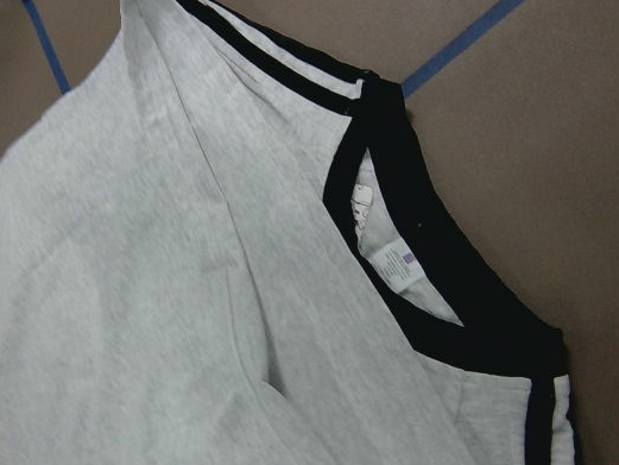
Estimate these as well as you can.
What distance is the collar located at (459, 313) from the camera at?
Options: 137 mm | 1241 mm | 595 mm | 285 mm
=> 285 mm
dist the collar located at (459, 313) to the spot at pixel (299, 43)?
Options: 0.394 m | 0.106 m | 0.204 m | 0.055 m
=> 0.204 m
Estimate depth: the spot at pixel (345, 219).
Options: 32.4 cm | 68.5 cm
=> 32.4 cm
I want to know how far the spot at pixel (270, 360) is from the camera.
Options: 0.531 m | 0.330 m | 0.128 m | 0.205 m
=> 0.330 m
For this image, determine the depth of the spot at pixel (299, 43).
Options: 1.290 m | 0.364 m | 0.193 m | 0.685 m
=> 0.364 m
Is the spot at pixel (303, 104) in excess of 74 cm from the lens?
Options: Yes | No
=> No
